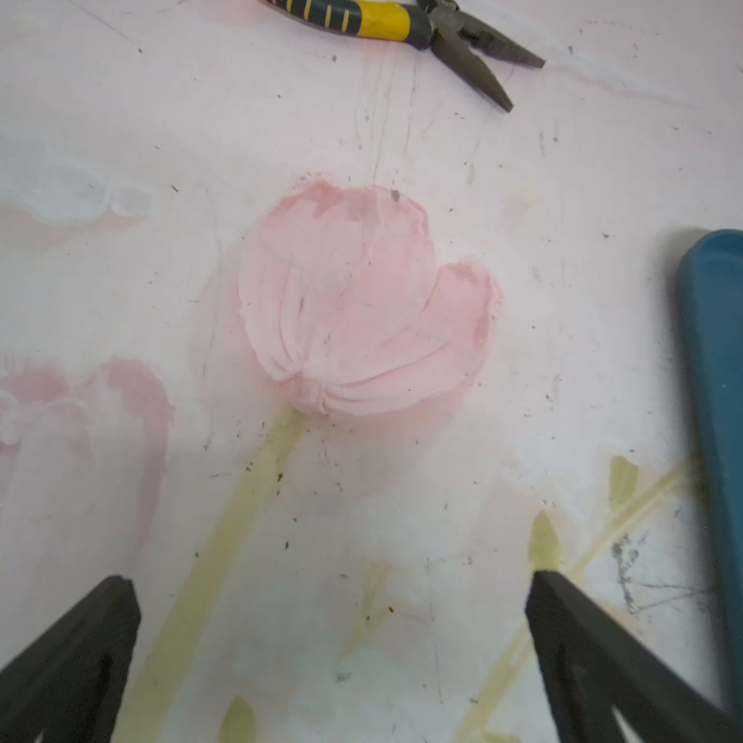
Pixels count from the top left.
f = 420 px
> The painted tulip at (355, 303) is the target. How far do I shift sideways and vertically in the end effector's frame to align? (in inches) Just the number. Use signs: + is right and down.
0.3, -1.2
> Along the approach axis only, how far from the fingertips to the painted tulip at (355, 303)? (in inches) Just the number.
4.1
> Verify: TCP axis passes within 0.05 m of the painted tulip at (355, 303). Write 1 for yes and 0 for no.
1
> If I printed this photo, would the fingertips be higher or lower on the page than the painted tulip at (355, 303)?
lower
